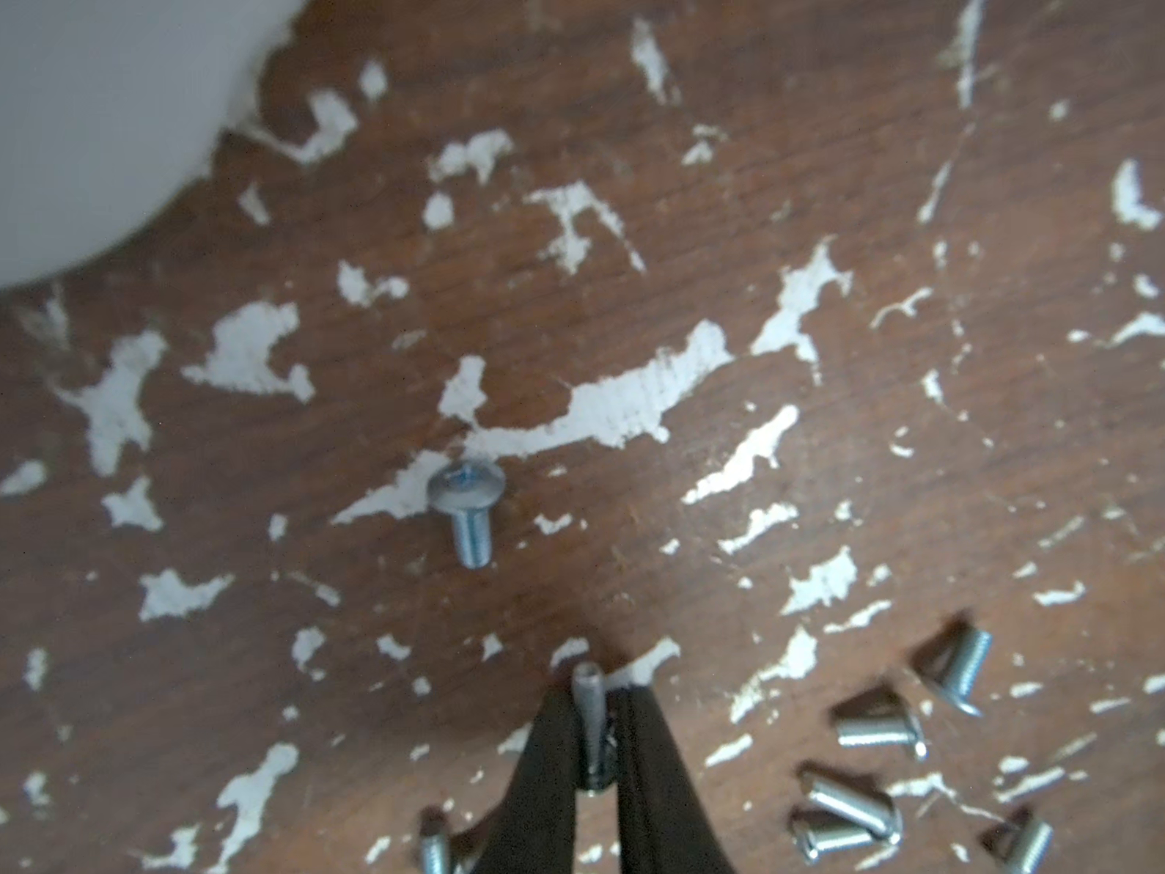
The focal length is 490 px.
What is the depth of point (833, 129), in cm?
7.2
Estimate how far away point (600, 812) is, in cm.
10.6
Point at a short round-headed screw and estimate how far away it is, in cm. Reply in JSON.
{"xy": [842, 801], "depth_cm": 10.8}
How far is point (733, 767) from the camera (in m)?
0.108
